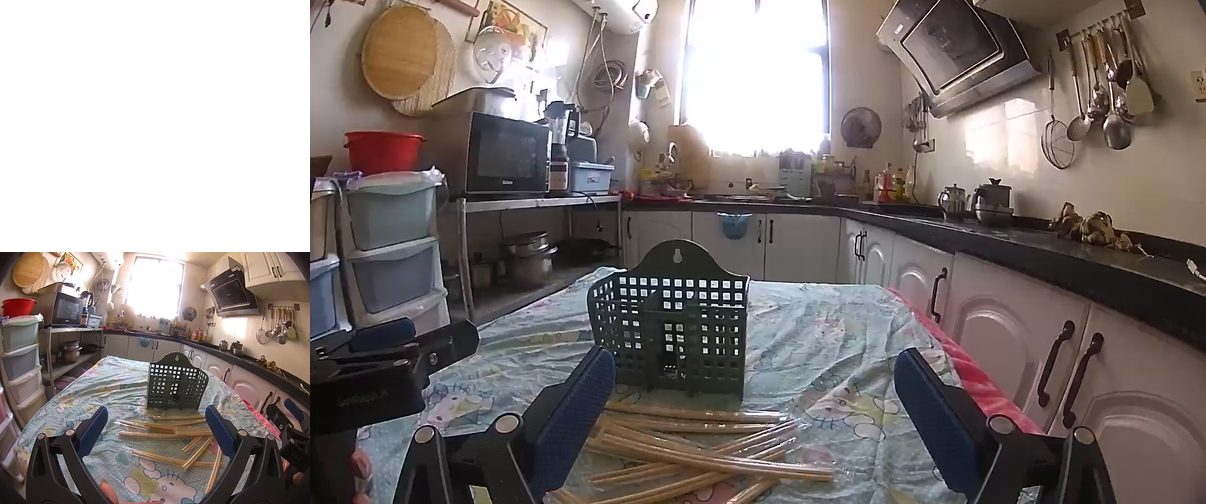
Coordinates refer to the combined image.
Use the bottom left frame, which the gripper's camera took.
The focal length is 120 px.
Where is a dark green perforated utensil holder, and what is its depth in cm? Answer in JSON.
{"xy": [175, 385], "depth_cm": 33.6}
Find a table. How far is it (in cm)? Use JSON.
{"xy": [87, 392], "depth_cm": 35.8}
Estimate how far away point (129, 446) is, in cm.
20.7
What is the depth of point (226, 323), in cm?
144.6
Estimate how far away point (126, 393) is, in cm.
40.6
